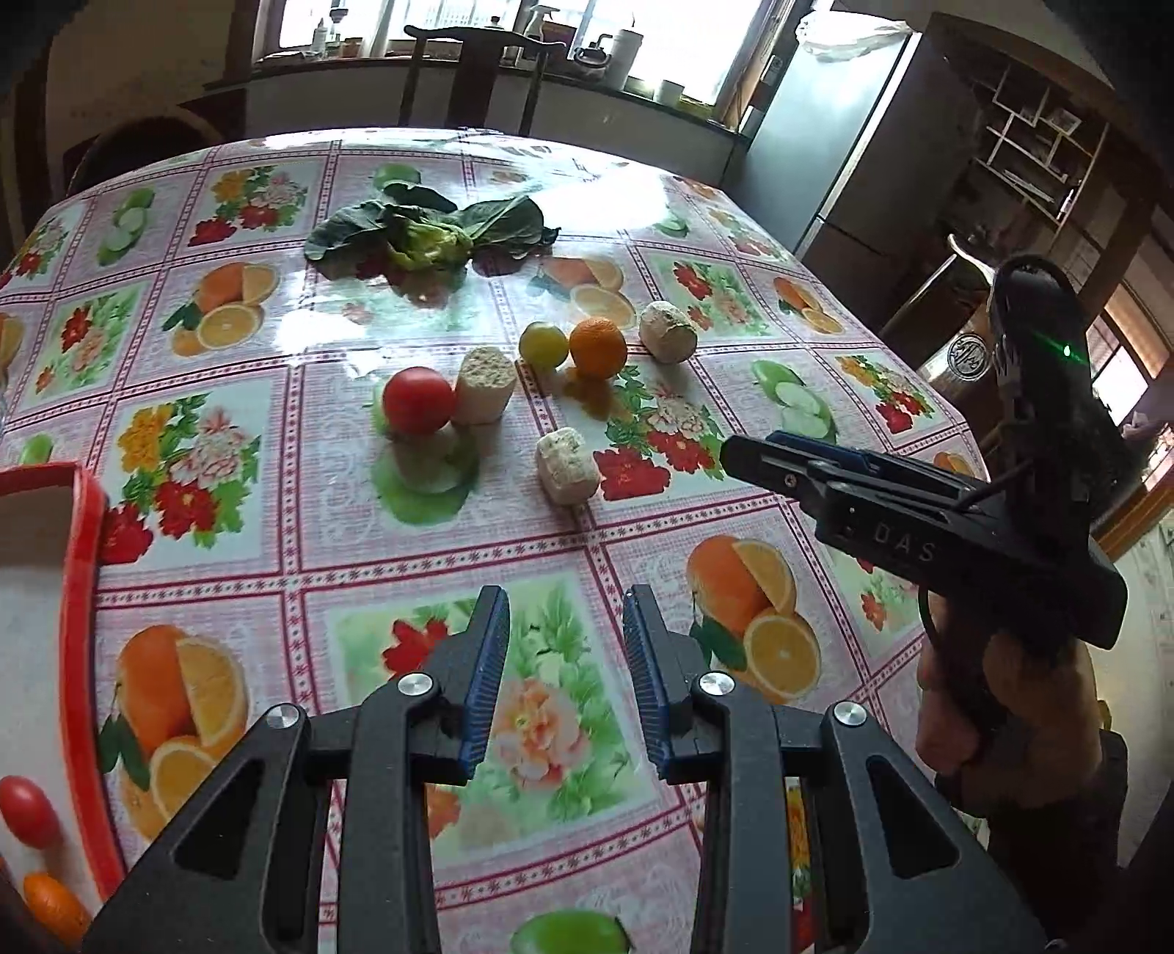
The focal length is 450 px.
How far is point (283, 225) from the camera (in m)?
0.248
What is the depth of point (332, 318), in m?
0.227
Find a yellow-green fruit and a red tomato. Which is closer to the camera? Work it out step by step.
Yellow-green fruit: pixel (543, 344), depth ≈ 23.4 cm
Red tomato: pixel (416, 400), depth ≈ 18.2 cm
Depths: 18.2 < 23.4
Closer: red tomato
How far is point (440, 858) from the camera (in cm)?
10.5
